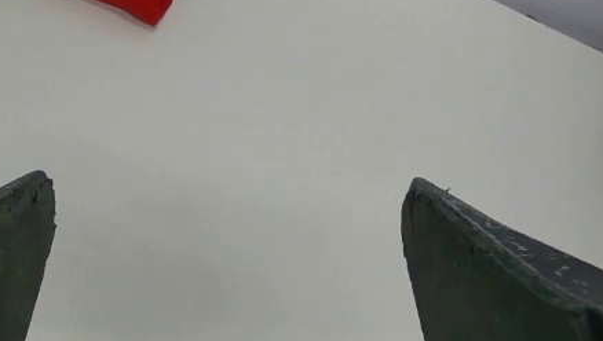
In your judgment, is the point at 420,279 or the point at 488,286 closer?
the point at 488,286

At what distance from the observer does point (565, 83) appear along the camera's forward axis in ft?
2.226

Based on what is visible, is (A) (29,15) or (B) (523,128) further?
(B) (523,128)

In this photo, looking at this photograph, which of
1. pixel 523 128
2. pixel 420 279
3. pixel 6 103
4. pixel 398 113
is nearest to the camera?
pixel 420 279

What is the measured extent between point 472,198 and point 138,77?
0.301m

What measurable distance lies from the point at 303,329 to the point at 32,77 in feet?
0.807

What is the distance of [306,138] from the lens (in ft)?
1.541

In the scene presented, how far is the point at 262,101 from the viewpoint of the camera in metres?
0.466

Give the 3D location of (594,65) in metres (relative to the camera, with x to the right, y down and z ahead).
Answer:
(0.347, -0.127, 0.726)

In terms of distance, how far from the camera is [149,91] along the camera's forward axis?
16.51 inches

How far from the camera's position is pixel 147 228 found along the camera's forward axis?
0.378 metres

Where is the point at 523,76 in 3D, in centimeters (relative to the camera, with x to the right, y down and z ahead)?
(23.6, -10.2, 64.8)

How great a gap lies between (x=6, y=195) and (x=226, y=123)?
0.325 m

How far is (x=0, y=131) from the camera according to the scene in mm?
356

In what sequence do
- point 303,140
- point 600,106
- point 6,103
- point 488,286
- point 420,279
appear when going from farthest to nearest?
point 600,106 → point 303,140 → point 6,103 → point 420,279 → point 488,286

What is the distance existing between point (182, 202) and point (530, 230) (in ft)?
1.044

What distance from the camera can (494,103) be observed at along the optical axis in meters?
0.603

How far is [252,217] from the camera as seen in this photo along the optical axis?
0.418m

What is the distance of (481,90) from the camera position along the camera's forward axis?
60.3 centimetres

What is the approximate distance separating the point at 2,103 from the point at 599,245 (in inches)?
20.82

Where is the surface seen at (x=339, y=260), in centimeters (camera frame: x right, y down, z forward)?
(2.6, 6.3, 43.7)

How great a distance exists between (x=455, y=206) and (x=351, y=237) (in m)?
0.333

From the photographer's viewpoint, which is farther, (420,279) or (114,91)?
(114,91)
